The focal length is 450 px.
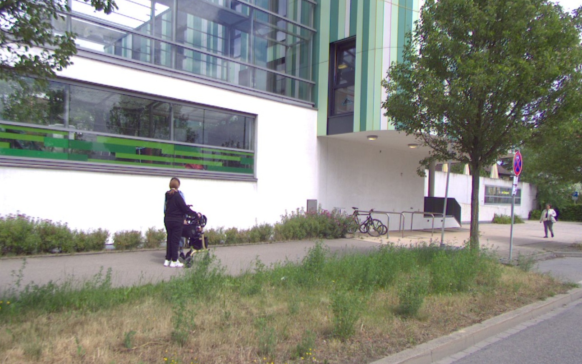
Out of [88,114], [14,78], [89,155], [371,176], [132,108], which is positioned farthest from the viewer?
[371,176]

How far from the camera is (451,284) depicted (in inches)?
299

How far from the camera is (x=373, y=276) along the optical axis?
23.3 feet

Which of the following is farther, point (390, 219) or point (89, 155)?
point (390, 219)

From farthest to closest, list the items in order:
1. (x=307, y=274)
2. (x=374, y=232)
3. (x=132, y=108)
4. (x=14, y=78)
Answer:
1. (x=374, y=232)
2. (x=132, y=108)
3. (x=307, y=274)
4. (x=14, y=78)

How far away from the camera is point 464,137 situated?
10.3 meters

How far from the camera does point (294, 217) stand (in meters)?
14.5

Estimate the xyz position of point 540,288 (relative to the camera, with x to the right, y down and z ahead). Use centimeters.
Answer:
(413, 173, 804)

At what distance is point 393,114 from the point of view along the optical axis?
10.1 metres

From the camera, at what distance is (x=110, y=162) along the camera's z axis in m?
11.1

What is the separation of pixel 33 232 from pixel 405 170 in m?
16.8

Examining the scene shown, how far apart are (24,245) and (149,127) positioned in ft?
20.4

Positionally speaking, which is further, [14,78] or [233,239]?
[233,239]

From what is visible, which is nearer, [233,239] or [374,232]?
[233,239]

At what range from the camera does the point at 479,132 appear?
989cm

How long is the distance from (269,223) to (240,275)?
24.5 feet

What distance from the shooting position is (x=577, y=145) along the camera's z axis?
17.1m

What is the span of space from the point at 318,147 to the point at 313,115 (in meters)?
1.14

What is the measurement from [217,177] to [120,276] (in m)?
6.77

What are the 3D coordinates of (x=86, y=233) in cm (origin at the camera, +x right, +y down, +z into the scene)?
(-439, 106, 911)

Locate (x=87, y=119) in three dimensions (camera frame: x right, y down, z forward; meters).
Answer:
(-6.70, -2.00, 14.14)

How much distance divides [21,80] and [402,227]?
17.7m

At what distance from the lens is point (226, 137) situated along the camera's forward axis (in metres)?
15.7
